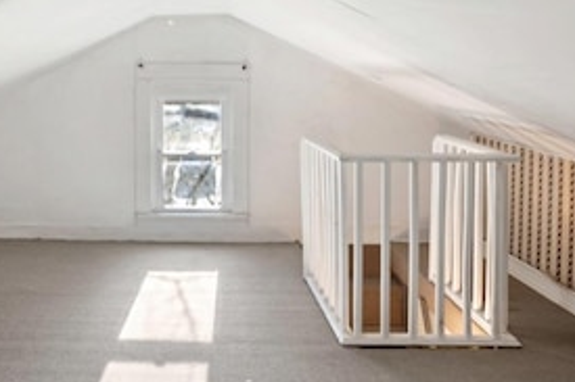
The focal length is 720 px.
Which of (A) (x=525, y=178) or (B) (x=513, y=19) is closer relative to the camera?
(B) (x=513, y=19)

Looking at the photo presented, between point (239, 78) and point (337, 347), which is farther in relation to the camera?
point (239, 78)

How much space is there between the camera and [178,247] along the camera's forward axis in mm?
5354

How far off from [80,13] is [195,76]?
192cm

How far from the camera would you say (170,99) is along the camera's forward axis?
17.8 feet

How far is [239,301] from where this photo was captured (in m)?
4.13

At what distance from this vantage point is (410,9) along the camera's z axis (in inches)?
87.9

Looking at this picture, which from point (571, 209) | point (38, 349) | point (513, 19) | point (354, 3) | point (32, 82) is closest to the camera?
point (513, 19)

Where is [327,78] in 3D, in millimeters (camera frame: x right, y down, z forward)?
(287, -859, 5457)

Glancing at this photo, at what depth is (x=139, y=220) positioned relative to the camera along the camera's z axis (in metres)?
5.52

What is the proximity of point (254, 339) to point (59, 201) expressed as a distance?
2.53 m

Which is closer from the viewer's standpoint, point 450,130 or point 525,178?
point 525,178

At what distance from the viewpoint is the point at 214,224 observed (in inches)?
217

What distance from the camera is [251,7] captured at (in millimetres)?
4104

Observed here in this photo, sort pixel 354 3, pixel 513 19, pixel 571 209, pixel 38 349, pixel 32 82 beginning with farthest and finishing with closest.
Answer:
pixel 32 82
pixel 571 209
pixel 38 349
pixel 354 3
pixel 513 19

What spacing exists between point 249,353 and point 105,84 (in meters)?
2.75

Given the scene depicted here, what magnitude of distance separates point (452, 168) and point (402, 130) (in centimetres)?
127

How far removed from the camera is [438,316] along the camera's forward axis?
11.8 ft

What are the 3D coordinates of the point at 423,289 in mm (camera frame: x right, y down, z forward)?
(841, 605, 4894)

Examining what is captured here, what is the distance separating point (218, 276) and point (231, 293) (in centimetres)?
36

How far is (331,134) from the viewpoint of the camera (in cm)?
556

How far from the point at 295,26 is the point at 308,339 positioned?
5.64 feet

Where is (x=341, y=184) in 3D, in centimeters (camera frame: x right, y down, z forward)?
(25, -4, 364)
